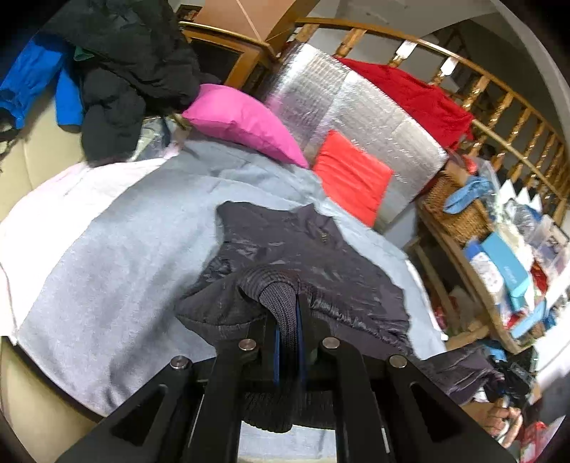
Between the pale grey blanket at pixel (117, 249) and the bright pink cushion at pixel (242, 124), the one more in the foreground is the pale grey blanket.
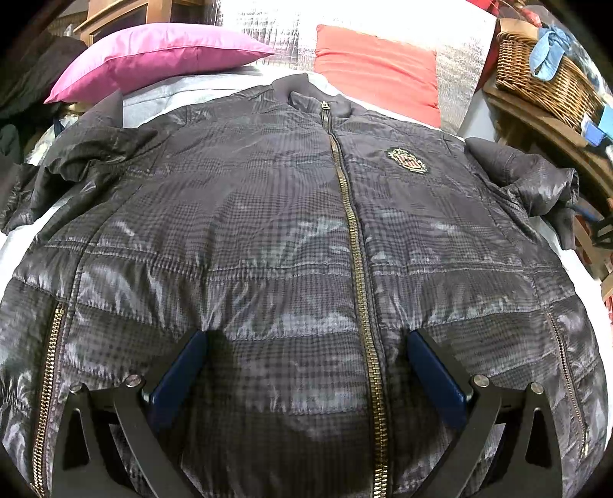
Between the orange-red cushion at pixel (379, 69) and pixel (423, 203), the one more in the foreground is pixel (423, 203).
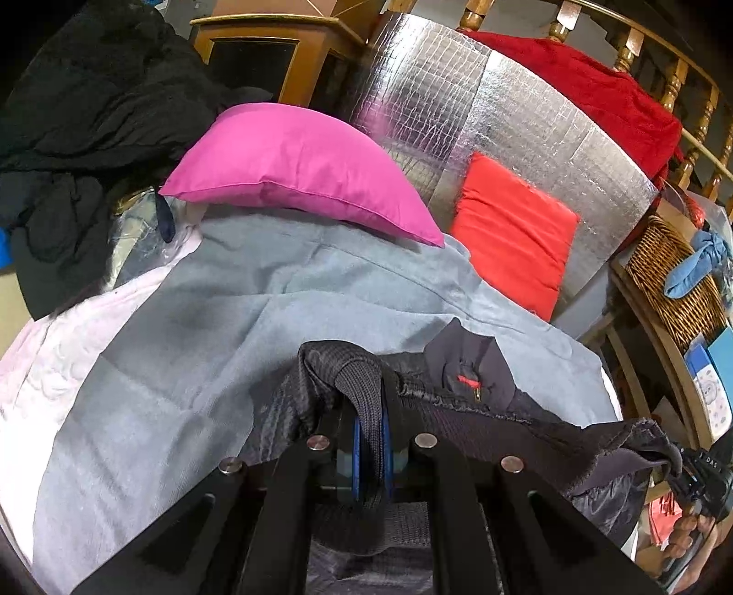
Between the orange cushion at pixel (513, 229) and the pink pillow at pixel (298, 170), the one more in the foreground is the pink pillow.
